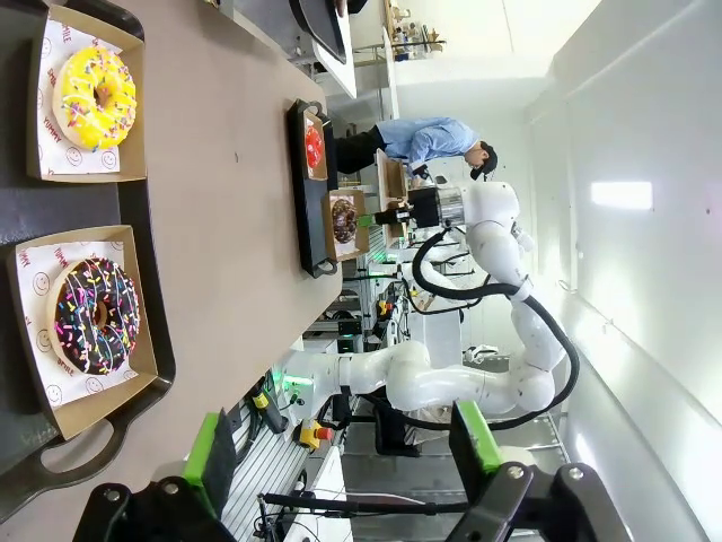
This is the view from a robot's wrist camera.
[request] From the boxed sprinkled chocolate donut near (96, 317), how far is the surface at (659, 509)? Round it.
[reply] 130 in
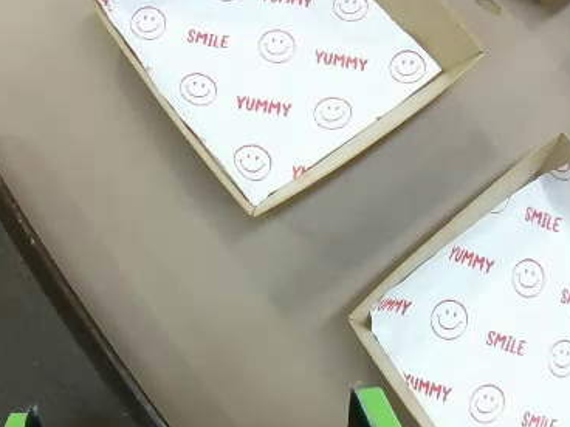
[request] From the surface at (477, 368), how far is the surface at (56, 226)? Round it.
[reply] 8 in
